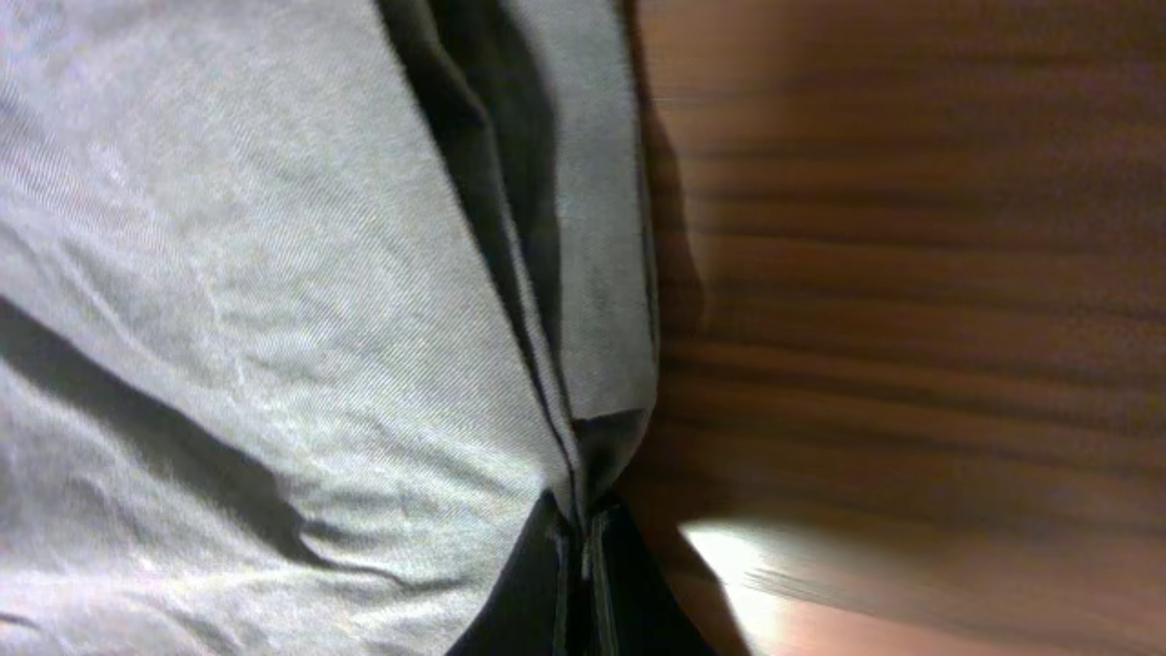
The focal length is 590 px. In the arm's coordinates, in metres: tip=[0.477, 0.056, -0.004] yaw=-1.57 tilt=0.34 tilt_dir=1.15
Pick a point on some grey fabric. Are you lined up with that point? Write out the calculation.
Grey fabric: pixel (583, 367)
Where the gripper would land: (586, 522)
Offset right in the image ≈ 0.000 m
Offset up in the image ≈ 0.028 m
Image right, in the arm's axes = (cos(yaw), sin(yaw)) = (cos(-1.57), sin(-1.57)) = (0.001, -1.000)
Image up, in the arm's axes = (-sin(yaw), cos(yaw)) = (1.000, 0.001)
Move = offset right × image right + offset up × image up = 0.000 × (0.001, -1.000) + 0.028 × (1.000, 0.001) = (0.028, 0.000) m
Goal = tip + move = (0.477, 0.056) + (0.028, 0.000) = (0.505, 0.056) m
Distance to move = √(0.028² + 0.000²) = 0.028 m
Lined up (within 0.02 m)? 0.028 ≥ 0.02, so no
